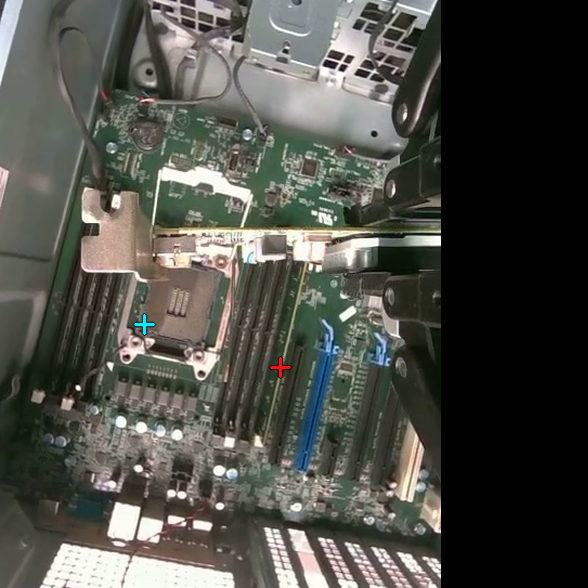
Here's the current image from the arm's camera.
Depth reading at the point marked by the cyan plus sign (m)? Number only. 0.313
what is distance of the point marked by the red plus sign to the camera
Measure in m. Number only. 0.319
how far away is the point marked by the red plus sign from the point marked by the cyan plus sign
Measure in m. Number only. 0.105
